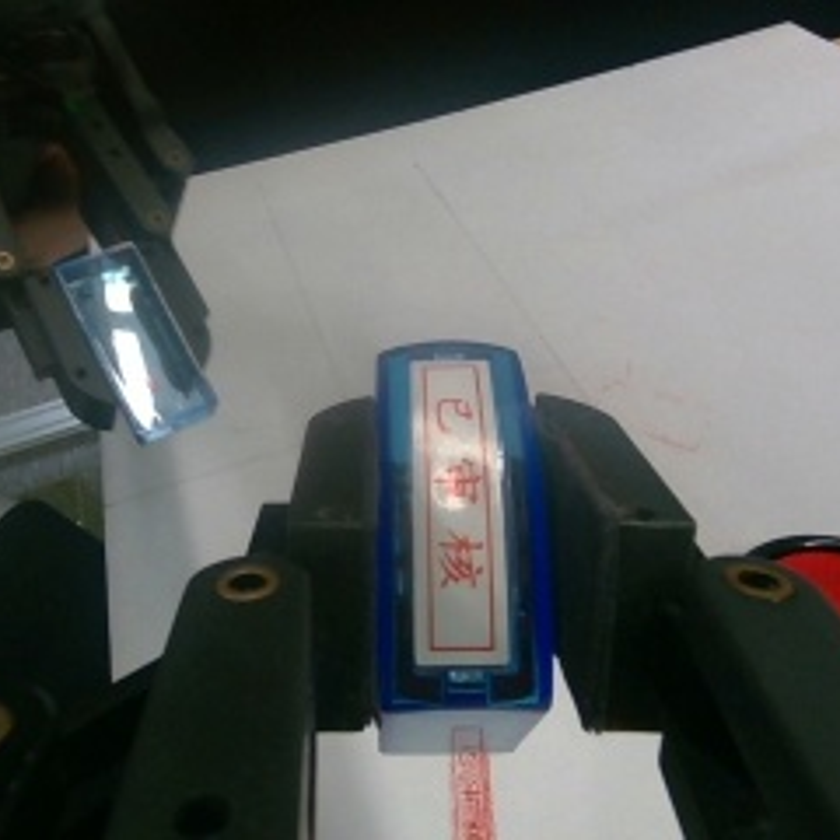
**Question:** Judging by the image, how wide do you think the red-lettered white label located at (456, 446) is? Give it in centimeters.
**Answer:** Best guess: 1.0 centimeters.

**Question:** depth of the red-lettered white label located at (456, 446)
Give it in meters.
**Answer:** Depth: 0.092 meters.

